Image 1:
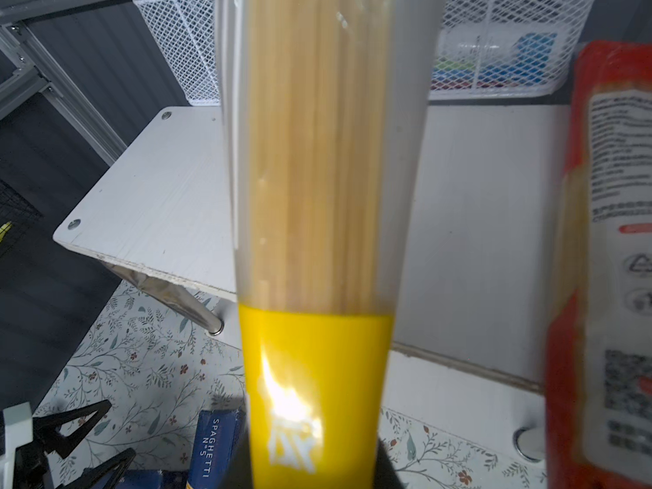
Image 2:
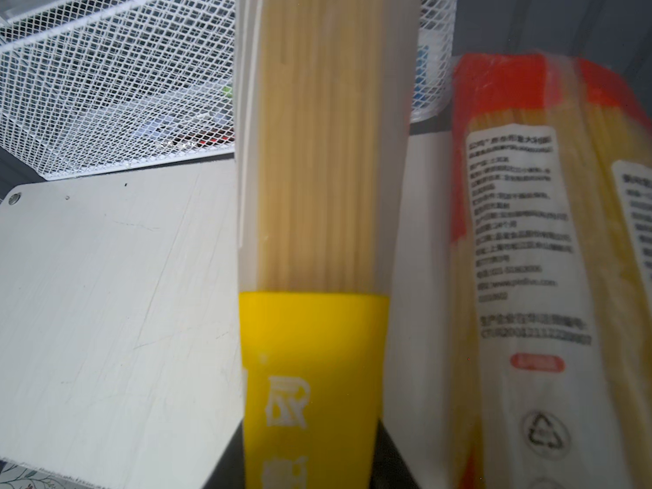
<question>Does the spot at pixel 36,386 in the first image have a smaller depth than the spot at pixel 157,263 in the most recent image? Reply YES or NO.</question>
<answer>NO.</answer>
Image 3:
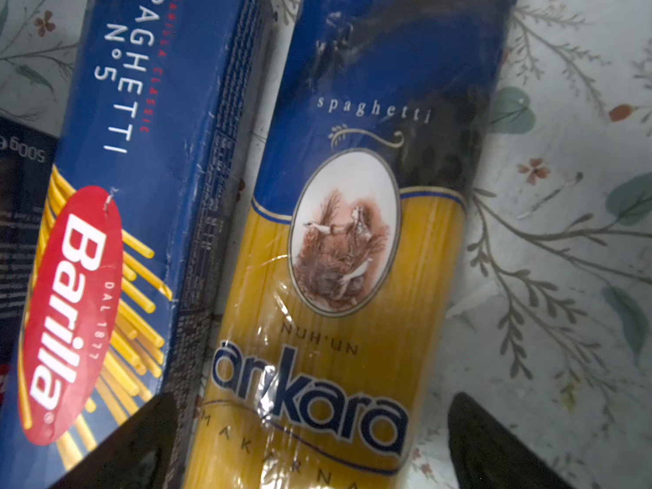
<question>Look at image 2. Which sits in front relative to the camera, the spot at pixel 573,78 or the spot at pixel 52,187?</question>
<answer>spot at pixel 573,78</answer>
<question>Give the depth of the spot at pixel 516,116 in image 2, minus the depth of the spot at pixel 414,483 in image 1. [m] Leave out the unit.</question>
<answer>0.074</answer>
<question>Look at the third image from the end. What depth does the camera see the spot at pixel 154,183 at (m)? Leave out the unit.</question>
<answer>0.287</answer>
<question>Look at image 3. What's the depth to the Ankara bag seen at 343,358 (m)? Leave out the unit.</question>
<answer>0.103</answer>
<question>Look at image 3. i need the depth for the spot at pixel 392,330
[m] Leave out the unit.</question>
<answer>0.103</answer>
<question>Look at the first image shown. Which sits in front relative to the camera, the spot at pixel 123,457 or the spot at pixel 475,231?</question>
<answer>spot at pixel 475,231</answer>
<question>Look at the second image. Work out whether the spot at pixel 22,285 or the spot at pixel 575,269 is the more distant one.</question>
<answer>spot at pixel 22,285</answer>
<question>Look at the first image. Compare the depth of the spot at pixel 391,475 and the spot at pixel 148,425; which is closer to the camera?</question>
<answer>spot at pixel 391,475</answer>
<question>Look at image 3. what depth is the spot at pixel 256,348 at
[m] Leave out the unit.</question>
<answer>0.108</answer>
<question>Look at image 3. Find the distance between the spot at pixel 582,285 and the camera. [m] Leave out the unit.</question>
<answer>0.119</answer>
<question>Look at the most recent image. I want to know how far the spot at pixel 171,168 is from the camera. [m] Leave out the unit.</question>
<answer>0.103</answer>
